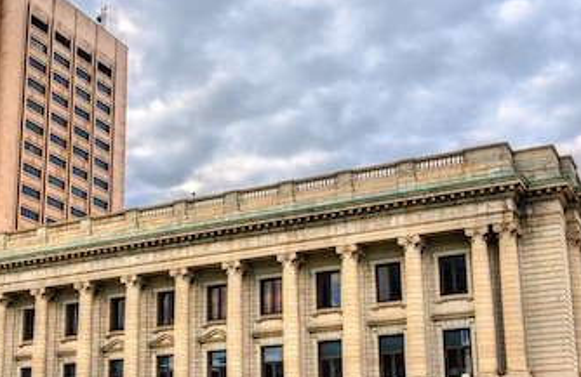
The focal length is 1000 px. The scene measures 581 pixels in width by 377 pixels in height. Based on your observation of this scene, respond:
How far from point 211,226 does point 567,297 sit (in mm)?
21404

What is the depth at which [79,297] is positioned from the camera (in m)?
67.1

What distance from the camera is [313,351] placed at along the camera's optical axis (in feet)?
192

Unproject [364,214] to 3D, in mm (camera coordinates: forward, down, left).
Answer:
(57848, 1522, -4250)

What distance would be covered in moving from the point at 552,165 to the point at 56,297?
3407 centimetres

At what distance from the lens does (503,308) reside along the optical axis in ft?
176

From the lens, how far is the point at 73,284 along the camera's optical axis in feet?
218

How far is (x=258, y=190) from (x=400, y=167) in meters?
9.53

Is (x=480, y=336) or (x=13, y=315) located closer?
(x=480, y=336)

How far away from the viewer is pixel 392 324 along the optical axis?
56.6 metres

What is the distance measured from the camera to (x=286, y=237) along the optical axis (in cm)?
5994

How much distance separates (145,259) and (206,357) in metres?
7.72

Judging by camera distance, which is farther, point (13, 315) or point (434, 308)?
point (13, 315)

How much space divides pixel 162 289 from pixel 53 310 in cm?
889

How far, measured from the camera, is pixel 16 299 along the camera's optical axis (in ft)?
228

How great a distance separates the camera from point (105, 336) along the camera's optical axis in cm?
6575

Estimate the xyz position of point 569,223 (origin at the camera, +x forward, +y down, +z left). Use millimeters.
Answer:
(57071, 1990, -15665)

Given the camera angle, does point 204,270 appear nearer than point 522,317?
No

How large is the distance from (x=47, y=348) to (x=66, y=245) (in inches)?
281

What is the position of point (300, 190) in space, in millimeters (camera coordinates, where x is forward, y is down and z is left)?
(61105, 119, -572)

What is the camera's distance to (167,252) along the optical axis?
6356cm
